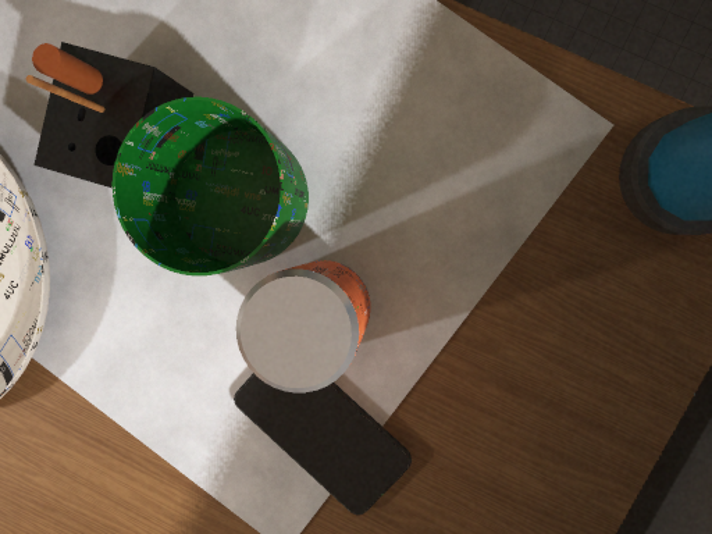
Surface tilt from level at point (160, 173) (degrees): 89 degrees
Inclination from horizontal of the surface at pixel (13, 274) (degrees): 2 degrees
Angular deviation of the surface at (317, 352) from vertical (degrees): 90 degrees
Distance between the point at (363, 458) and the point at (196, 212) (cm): 23.7 cm
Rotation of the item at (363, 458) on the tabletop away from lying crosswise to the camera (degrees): 42 degrees
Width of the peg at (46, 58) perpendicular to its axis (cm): 1.8 cm
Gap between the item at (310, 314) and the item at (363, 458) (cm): 0.4 cm
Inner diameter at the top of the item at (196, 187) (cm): 10.7 cm
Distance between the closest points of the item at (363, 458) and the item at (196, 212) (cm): 6.7 cm
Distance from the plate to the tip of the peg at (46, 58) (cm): 4.2 cm
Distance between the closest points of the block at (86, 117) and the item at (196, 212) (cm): 0.5 cm
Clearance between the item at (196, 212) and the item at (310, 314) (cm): 1.7 cm
